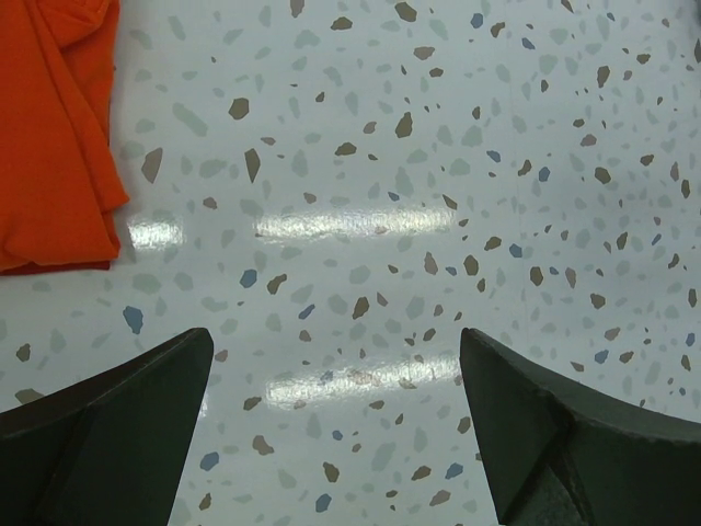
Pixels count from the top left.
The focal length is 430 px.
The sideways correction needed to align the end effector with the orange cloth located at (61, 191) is 7.0 in left.
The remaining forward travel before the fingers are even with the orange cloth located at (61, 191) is 5.3 in.
